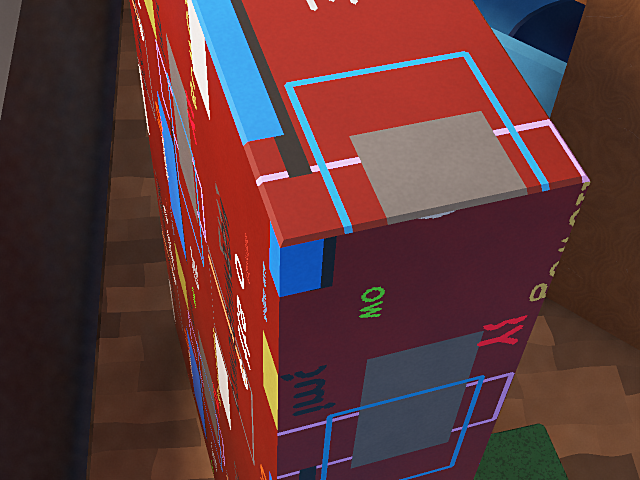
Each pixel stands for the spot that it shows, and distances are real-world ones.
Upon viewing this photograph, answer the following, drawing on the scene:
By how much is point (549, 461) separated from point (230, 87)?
30.2 cm

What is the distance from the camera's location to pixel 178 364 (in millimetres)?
469

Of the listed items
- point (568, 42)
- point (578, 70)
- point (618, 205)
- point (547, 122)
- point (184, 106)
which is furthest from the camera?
point (568, 42)

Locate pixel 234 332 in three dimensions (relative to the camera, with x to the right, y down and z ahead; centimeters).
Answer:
(-2.1, 2.2, 22.6)

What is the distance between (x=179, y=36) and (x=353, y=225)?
0.085 metres

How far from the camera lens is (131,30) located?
629mm

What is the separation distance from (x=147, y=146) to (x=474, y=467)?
37.3cm

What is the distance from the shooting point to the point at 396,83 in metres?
0.165

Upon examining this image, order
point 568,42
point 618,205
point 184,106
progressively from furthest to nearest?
1. point 568,42
2. point 618,205
3. point 184,106

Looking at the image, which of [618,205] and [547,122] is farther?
[618,205]

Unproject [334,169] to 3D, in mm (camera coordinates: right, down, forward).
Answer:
(2, -11, 152)

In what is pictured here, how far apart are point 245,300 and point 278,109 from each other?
4.9 cm

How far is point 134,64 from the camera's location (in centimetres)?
60.8

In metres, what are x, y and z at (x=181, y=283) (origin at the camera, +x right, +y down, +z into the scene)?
(-0.055, 0.017, 0.371)

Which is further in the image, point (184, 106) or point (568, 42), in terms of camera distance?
point (568, 42)

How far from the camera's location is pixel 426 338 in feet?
0.582

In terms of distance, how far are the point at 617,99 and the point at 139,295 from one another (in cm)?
25.7

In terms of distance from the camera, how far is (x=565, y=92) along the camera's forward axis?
16.05 inches

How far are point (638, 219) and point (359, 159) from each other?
1.007ft

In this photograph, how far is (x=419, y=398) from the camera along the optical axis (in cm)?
19.6

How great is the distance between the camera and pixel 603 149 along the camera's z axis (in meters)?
0.414

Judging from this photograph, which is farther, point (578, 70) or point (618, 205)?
point (618, 205)

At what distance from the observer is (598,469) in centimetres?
44.3
